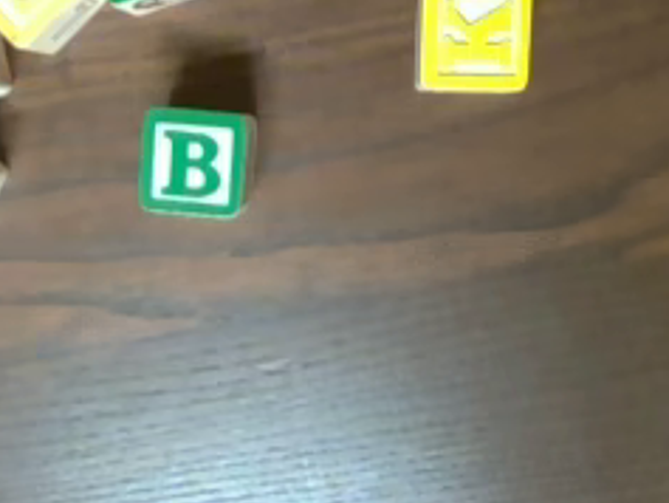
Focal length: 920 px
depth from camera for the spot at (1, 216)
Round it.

The depth is 0.30 m.

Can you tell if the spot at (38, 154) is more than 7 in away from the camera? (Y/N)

Y.

